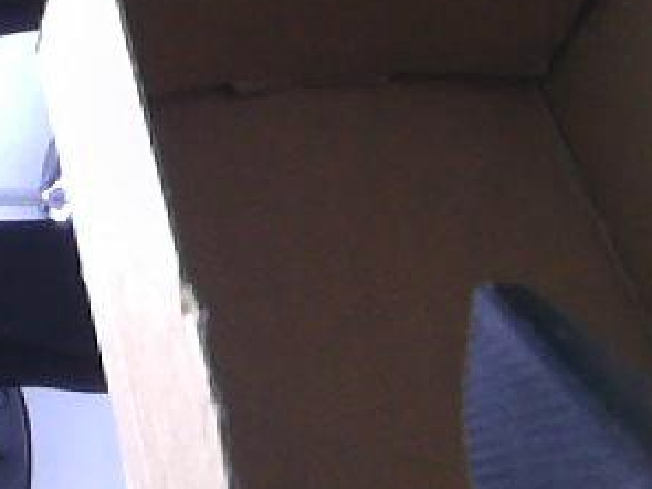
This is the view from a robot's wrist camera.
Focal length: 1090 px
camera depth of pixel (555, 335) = 110 mm
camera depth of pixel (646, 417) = 95 mm
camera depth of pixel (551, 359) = 103 mm
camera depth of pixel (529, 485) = 107 mm
